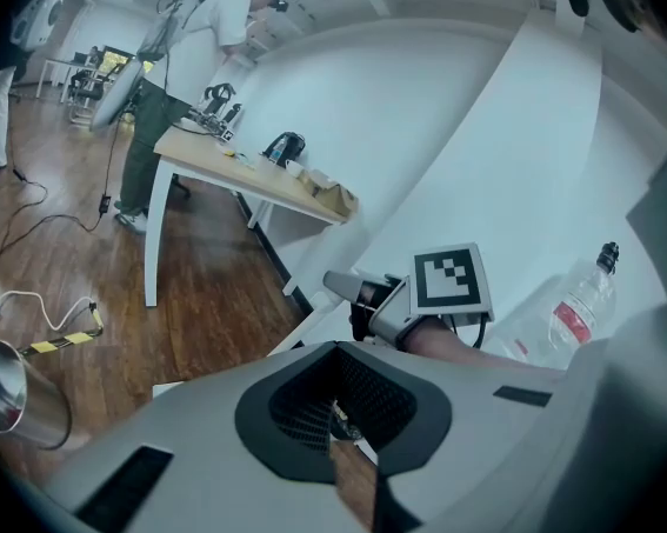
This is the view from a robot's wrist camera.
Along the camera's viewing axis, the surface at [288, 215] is 146.6 cm out.
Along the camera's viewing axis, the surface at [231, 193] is 205.7 cm out.
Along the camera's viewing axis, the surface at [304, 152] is 137.3 cm out.
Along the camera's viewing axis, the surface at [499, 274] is 48.4 cm out.
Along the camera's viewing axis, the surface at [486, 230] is 50.4 cm out.
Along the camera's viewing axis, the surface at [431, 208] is 61.8 cm out.
